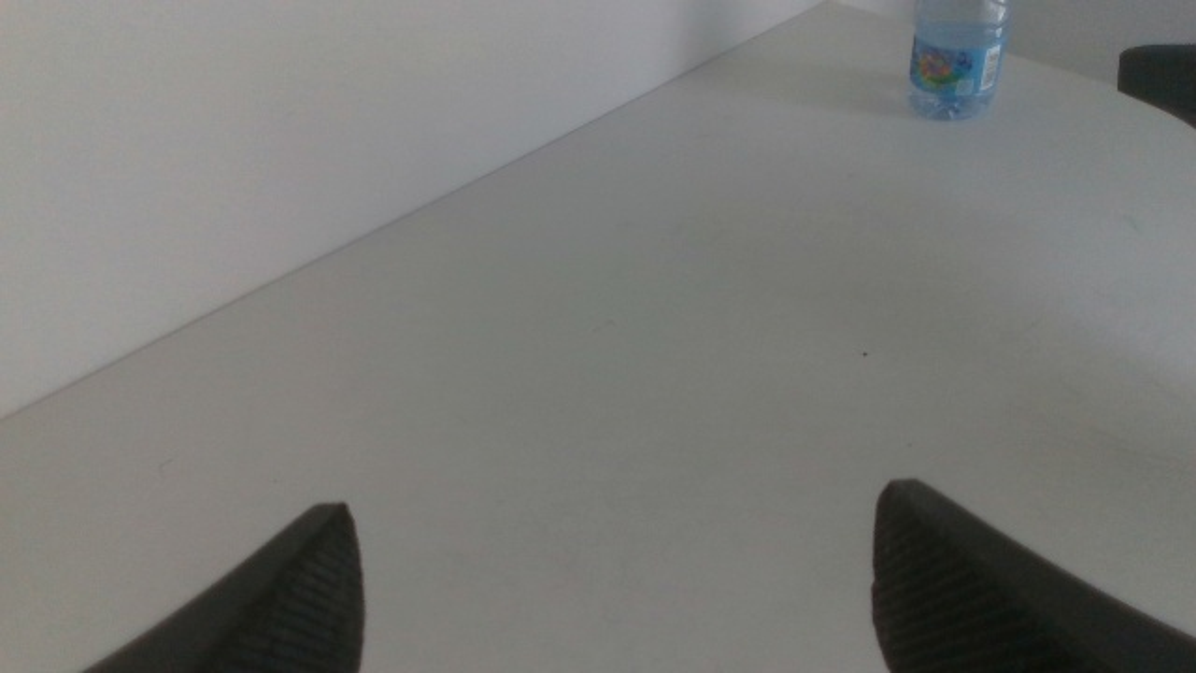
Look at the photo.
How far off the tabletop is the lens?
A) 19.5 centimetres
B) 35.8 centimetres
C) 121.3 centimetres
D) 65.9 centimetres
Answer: B
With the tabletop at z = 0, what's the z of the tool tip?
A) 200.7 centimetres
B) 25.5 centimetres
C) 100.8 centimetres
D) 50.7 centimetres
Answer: B
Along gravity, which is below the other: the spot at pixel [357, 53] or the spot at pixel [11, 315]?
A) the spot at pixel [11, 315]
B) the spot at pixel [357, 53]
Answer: A
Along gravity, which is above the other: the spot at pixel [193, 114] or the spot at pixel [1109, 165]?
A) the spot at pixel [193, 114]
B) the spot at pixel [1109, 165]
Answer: A
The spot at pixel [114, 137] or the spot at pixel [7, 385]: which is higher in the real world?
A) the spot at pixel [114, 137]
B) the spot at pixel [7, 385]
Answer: A
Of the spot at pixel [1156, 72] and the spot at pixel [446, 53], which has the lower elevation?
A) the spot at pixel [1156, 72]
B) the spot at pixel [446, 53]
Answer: B
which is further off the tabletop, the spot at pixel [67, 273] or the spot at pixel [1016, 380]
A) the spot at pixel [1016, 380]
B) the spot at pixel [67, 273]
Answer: B
